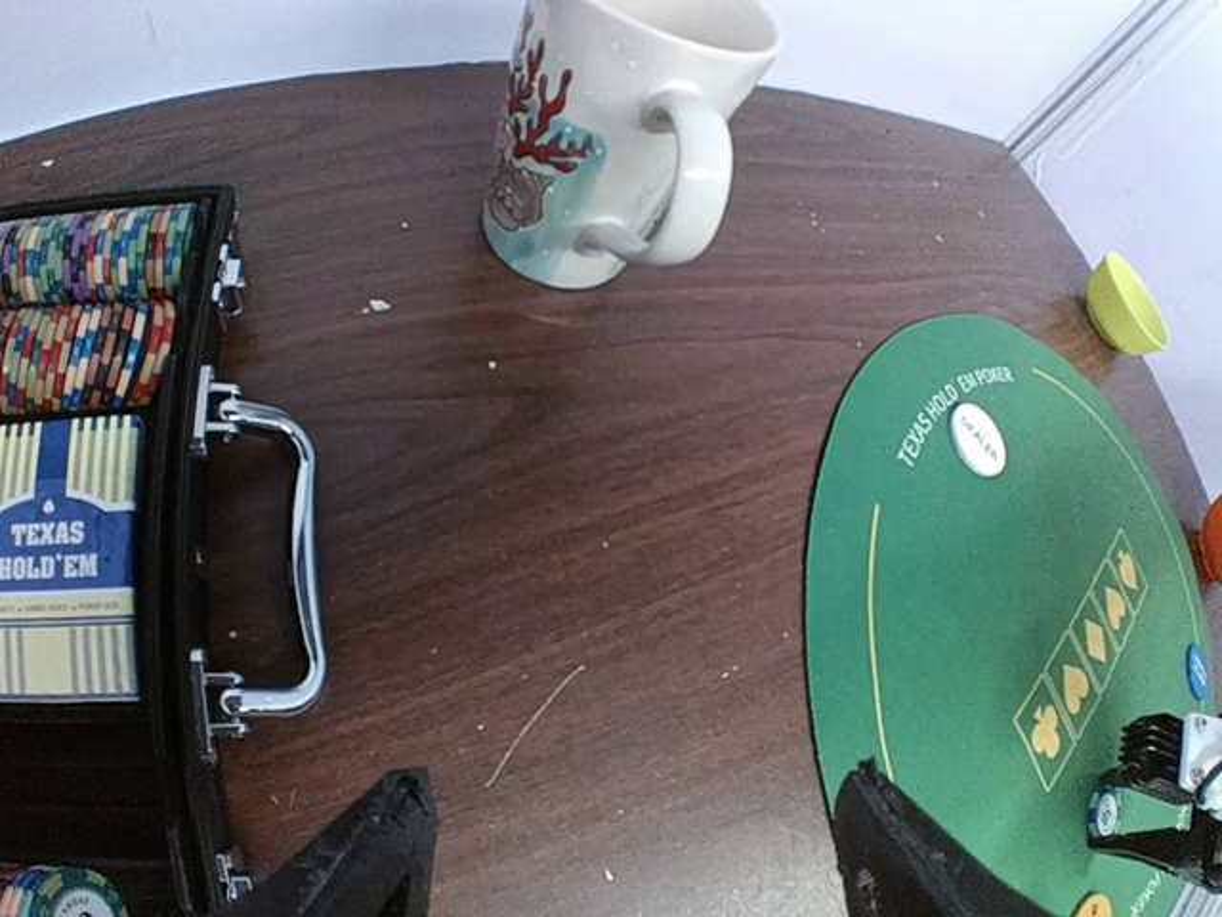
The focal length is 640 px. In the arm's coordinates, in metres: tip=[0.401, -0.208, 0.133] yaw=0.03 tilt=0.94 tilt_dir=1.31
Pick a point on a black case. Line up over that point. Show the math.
Black case: pixel (111, 788)
Going straight down, the gripper lands at: (508, 783)
Gap right in the image ≈ -0.133 m
Gap up in the image ≈ -0.020 m
Image right, in the arm's axes = (cos(yaw), sin(yaw)) = (cos(0.03), sin(0.03)) = (1.000, 0.030)
Image up, in the arm's axes = (-sin(yaw), cos(yaw)) = (-0.030, 1.000)
Move = gap right × image right + gap up × image up = -0.133 × (1.000, 0.030) + (-0.020) × (-0.030, 1.000) = (-0.132, -0.024) m
New position = tip + move = (0.401, -0.208) + (-0.132, -0.024) = (0.269, -0.232) m
Length of the move = √((-0.132)² + (-0.024)²) = 0.134 m
Lined up to begin with (within 0.02 m)? 0.134 ≥ 0.02, so no
